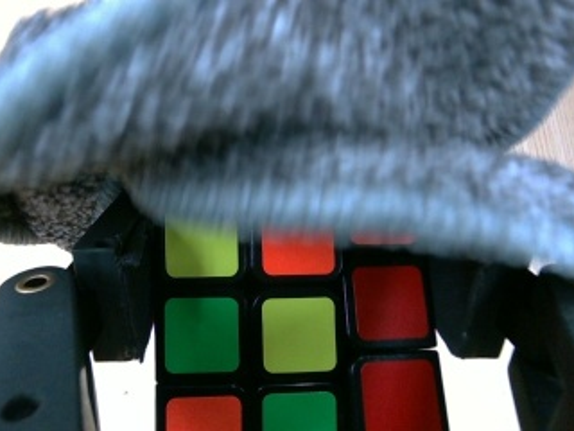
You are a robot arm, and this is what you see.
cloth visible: true
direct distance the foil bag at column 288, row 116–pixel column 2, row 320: foil bag not visible
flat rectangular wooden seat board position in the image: no flat rectangular wooden seat board in view
